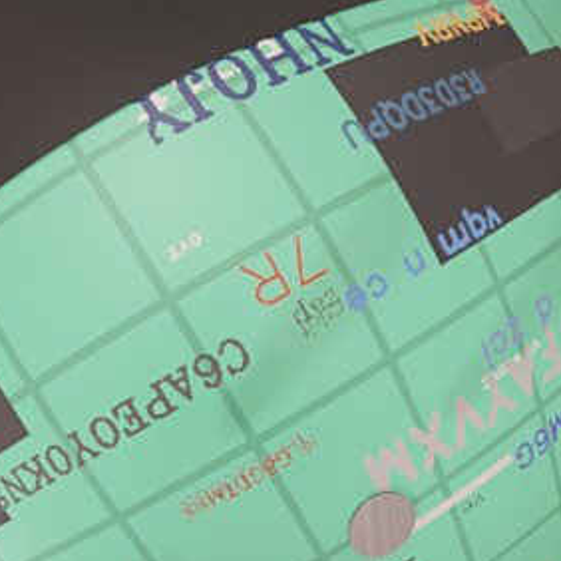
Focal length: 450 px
Query: So which is further, the spot at (x=484, y=2) or the coin @ (x=380, y=524)?
Result: spot at (x=484, y=2)
Query: What distance is the spot at (x=446, y=219) from the camera at? Report lengths in centimetres.
Result: 14.0
Query: The spot at (x=361, y=337) — depth? Report lengths in centimetres.
Result: 13.2
Query: Say the depth of the spot at (x=267, y=355). Report lengths in centimetres.
Result: 12.6
Query: Determine the distance from the spot at (x=446, y=219) to the coin @ (x=380, y=524). Report lengths in centimetres.
Result: 9.9
Query: If I'm looking through this camera, how far away is the spot at (x=500, y=176)? Report lengths in centimetres.
Result: 14.6
Query: how about the spot at (x=396, y=257), is it farther than 30 centimeters from the camera
Yes or no?
Result: no
Query: Kindly provide the distance between the spot at (x=361, y=337) and the spot at (x=267, y=355). Report lengths in centimetres.
Result: 2.8
